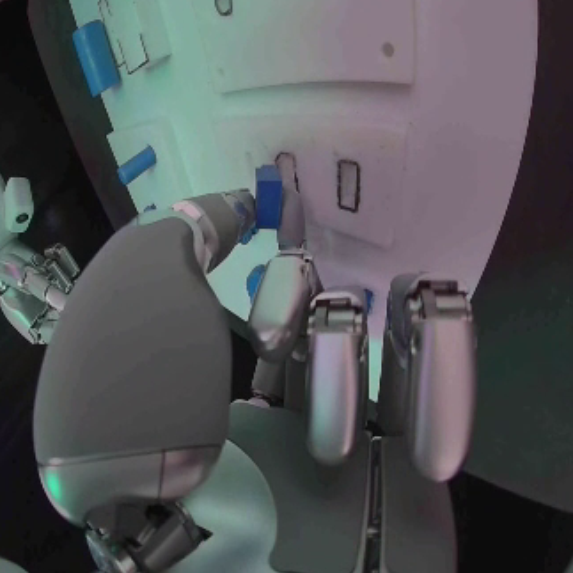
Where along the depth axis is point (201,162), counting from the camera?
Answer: ~0.178 m
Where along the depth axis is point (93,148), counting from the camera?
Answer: ~0.293 m
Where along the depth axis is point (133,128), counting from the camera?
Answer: ~0.183 m
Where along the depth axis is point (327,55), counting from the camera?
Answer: ~0.084 m
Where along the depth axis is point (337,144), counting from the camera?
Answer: ~0.108 m
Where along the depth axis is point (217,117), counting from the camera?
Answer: ~0.143 m
